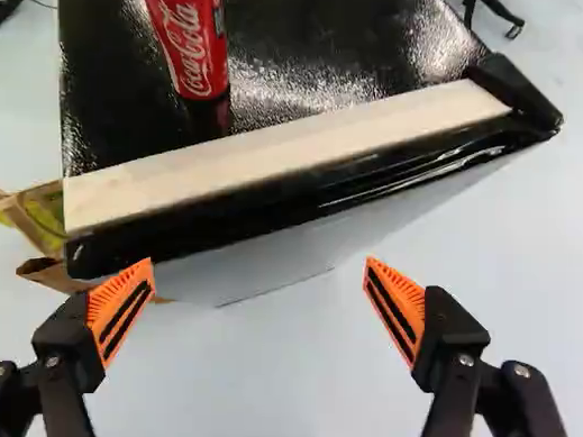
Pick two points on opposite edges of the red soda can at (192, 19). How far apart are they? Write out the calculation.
Physical size ~ 5.7 cm
Endpoints: (152, 25), (224, 16)
Size in pixels = sqrt((224 - 152)**2 + (25 - 16)**2) = 73 px
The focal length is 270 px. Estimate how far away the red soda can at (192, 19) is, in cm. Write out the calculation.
Distance from the camera = focal length * physical size / size in pixels = 270 * 5.7 / 73 = 21.1 cm
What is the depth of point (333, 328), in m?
0.92
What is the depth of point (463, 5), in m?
1.58
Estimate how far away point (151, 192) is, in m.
0.23
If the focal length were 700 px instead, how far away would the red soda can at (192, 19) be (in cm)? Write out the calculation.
Distance from the camera = focal length * physical size / size in pixels = 700 * 5.7 / 73 = 54.7 cm
